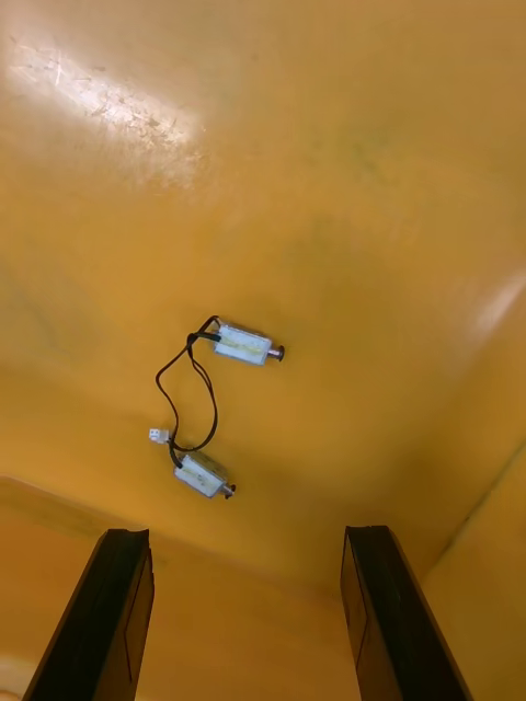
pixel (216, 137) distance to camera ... 14.9 centimetres
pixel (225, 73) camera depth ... 14.4 centimetres
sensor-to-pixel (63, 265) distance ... 16.2 centimetres
